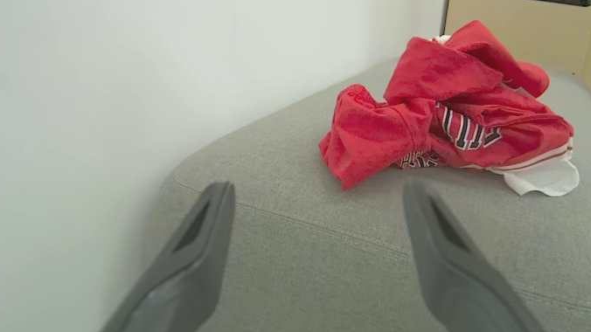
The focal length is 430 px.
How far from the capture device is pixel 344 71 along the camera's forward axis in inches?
39.01

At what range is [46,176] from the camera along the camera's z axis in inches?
17.84

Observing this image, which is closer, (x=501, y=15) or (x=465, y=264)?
(x=465, y=264)

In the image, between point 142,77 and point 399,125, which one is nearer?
point 399,125

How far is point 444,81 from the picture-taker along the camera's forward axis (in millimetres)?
399

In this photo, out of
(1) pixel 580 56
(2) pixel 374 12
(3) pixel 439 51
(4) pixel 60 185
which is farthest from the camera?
(1) pixel 580 56

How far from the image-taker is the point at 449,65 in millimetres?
393

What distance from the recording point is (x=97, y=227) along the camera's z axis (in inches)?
20.69

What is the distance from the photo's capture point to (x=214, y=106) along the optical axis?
2.097ft

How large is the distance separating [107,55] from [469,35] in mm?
380

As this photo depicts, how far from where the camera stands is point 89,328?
55.7cm

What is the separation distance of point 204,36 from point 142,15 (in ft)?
0.339

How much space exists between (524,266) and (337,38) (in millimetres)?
682

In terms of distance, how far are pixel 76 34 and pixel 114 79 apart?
0.064 meters

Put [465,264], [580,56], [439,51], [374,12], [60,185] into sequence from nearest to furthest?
[465,264], [439,51], [60,185], [374,12], [580,56]

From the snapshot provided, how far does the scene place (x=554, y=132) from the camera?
1.249 feet

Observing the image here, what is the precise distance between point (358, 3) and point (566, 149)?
2.256 ft

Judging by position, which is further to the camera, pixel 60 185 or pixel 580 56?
pixel 580 56

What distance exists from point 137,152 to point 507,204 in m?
0.426

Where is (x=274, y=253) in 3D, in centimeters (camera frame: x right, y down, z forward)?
(-2.1, 8.7, 43.2)

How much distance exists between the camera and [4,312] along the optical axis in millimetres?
457

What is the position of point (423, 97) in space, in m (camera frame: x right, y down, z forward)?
(0.124, -0.066, 0.407)

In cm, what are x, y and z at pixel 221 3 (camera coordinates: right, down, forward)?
(-10.4, -22.7, 59.4)
